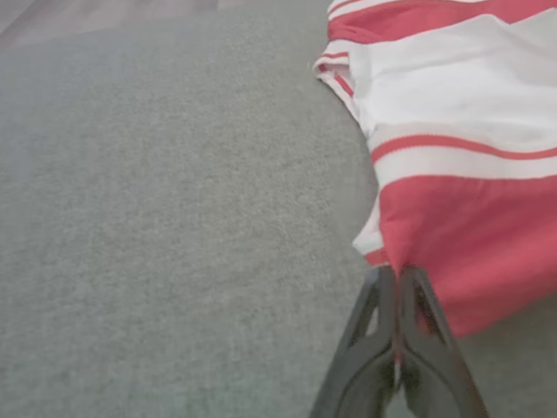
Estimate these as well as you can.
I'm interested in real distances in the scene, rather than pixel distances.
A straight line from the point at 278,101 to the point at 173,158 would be 57 mm long.
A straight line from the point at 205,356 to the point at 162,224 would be 60 mm long.
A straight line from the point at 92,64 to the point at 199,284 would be 215 mm long.
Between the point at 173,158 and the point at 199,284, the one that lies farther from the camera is the point at 173,158.
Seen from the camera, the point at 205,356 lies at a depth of 134 mm.
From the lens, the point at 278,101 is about 224 mm away.
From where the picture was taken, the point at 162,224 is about 177 mm away.
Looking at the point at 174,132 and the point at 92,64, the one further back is the point at 92,64.
